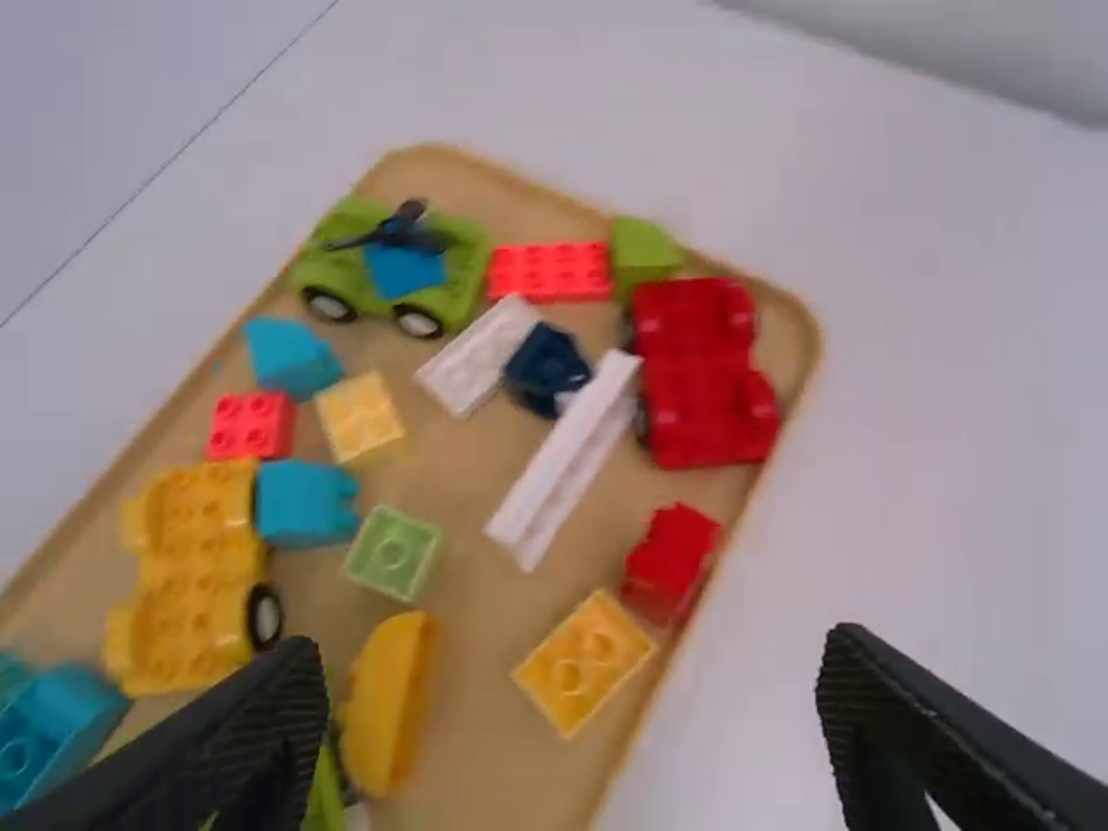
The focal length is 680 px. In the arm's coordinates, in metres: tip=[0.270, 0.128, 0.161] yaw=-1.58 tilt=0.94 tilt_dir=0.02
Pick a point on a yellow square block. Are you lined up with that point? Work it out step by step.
Yellow square block: pixel (587, 662)
Where the gripper would land if lowered vertically: (591, 739)
Gap right in the image ≈ -0.001 m
Gap up in the image ≈ 0.027 m
Image right, in the arm's axes = (cos(yaw), sin(yaw)) = (cos(-1.58), sin(-1.58)) = (-0.009, -1.000)
Image up, in the arm's axes = (-sin(yaw), cos(yaw)) = (1.000, -0.009)
Move = gap right × image right + gap up × image up = -0.001 × (-0.009, -1.000) + 0.027 × (1.000, -0.009) = (0.027, 0.001) m
New position = tip + move = (0.270, 0.128) + (0.027, 0.001) = (0.297, 0.129) m
Distance to move = √(0.027² + 0.001²) = 0.027 m
Lined up (within 0.02 m)? 0.027 ≥ 0.02, so no
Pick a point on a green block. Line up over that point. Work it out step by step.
Green block: pixel (395, 554)
Where the gripper would land if lowered vertically: (591, 739)
Gap right in the image ≈ -0.082 m
Gap up in the image ≈ 0.071 m
Image right, in the arm's axes = (cos(yaw), sin(yaw)) = (cos(-1.58), sin(-1.58)) = (-0.009, -1.000)
Image up, in the arm's axes = (-sin(yaw), cos(yaw)) = (1.000, -0.009)
Move = gap right × image right + gap up × image up = -0.082 × (-0.009, -1.000) + 0.071 × (1.000, -0.009) = (0.072, 0.081) m
New position = tip + move = (0.270, 0.128) + (0.072, 0.081) = (0.342, 0.209) m
Distance to move = √(0.072² + 0.081²) = 0.108 m
Lined up already (within 0.02 m)? 0.108 ≥ 0.02, so no
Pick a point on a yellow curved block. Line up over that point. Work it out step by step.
Yellow curved block: pixel (390, 698)
Where the gripper would land if lowered vertically: (591, 739)
Gap right in the image ≈ -0.074 m
Gap up in the image ≈ 0.013 m
Image right, in the arm's axes = (cos(yaw), sin(yaw)) = (cos(-1.58), sin(-1.58)) = (-0.009, -1.000)
Image up, in the arm's axes = (-sin(yaw), cos(yaw)) = (1.000, -0.009)
Move = gap right × image right + gap up × image up = -0.074 × (-0.009, -1.000) + 0.013 × (1.000, -0.009) = (0.014, 0.074) m
New position = tip + move = (0.270, 0.128) + (0.014, 0.074) = (0.284, 0.202) m
Distance to move = √(0.014² + 0.074²) = 0.075 m
Lined up already (within 0.02 m)? 0.075 ≥ 0.02, so no
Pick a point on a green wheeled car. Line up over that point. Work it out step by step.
Green wheeled car: pixel (456, 298)
Where the gripper would land if lowered vertically: (591, 739)
Gap right in the image ≈ -0.064 m
Gap up in the image ≈ 0.198 m
Image right, in the arm's axes = (cos(yaw), sin(yaw)) = (cos(-1.58), sin(-1.58)) = (-0.009, -1.000)
Image up, in the arm's axes = (-sin(yaw), cos(yaw)) = (1.000, -0.009)
Move = gap right × image right + gap up × image up = -0.064 × (-0.009, -1.000) + 0.198 × (1.000, -0.009) = (0.199, 0.062) m
New position = tip + move = (0.270, 0.128) + (0.199, 0.062) = (0.469, 0.190) m
Distance to move = √(0.199² + 0.062²) = 0.208 m
Lined up already (within 0.02 m)? 0.208 ≥ 0.02, so no
